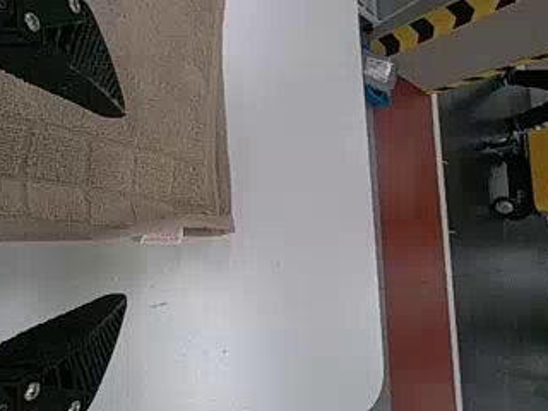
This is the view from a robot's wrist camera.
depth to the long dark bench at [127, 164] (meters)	Long dark bench not visible.
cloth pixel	[89, 163]
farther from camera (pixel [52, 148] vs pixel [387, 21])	pixel [387, 21]
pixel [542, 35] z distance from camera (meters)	1.94
